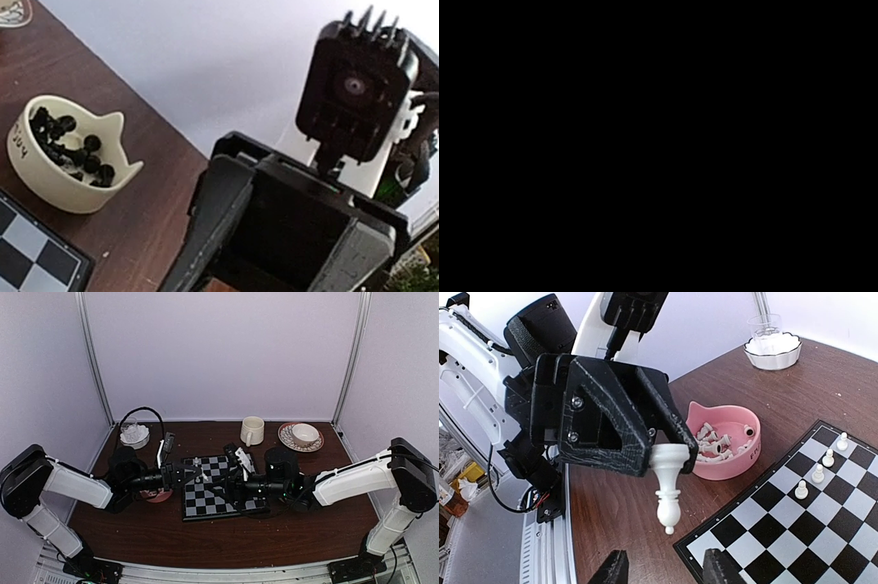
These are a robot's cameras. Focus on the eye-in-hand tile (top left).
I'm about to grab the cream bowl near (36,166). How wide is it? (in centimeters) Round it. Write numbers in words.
Thirteen centimetres.
